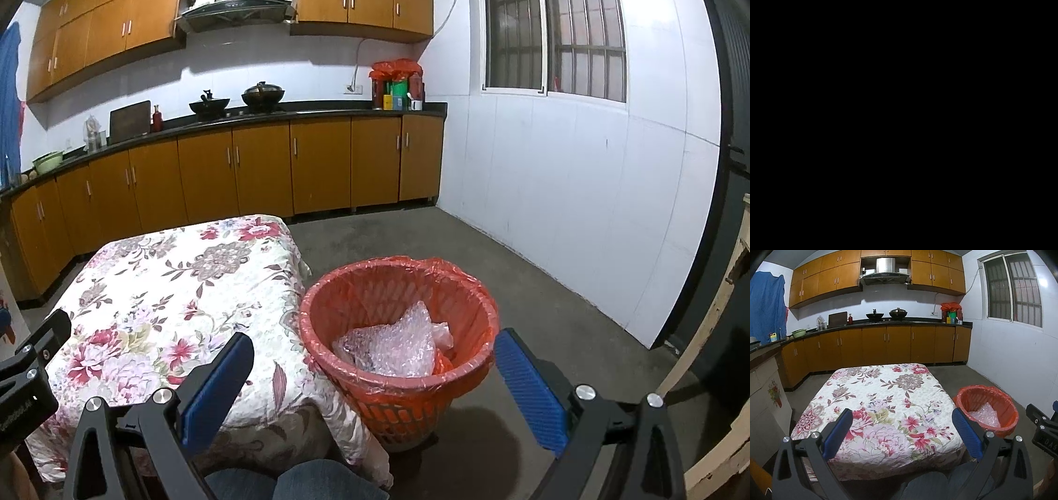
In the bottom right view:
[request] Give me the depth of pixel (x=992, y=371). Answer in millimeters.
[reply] 1527
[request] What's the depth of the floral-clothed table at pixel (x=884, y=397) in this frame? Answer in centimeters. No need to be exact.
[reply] 43
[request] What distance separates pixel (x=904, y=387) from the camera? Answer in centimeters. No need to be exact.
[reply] 50
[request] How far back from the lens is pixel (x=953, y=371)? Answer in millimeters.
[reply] 1900
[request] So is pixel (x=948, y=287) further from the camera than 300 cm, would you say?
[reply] no
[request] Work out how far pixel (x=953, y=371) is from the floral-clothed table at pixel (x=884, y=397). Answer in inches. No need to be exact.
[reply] 68
